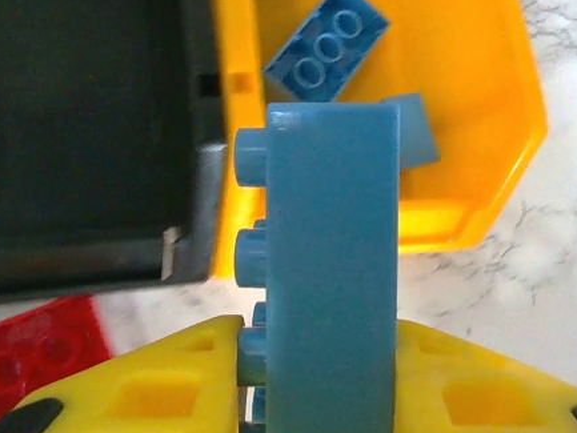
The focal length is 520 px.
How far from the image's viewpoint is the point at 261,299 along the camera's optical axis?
0.744 ft

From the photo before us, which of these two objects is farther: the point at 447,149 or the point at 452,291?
the point at 452,291

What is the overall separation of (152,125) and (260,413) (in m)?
0.16

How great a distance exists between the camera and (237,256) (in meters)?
0.08

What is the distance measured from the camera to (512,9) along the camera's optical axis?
0.19 meters

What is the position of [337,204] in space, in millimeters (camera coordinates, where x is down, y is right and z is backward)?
(-2, 7, -74)

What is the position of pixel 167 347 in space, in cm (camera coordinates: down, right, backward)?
(2.0, -1.8, -8.1)

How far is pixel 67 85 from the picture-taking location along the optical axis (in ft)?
0.68

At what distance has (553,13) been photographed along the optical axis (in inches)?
12.05

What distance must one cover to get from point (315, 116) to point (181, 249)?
110 millimetres

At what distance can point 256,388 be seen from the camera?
86 mm

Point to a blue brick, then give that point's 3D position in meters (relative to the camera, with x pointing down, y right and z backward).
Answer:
(333,269), at (0.007, 0.007, -0.075)

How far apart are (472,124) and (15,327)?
0.612ft

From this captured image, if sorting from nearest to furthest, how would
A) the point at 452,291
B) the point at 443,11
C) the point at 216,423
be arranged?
1. the point at 216,423
2. the point at 443,11
3. the point at 452,291

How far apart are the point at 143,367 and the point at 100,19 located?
0.18 metres

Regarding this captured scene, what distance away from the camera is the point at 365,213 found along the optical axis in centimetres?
7.4

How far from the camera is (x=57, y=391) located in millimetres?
70

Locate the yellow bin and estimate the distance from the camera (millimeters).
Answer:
(508, 111), 196 millimeters

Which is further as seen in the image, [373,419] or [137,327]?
[137,327]
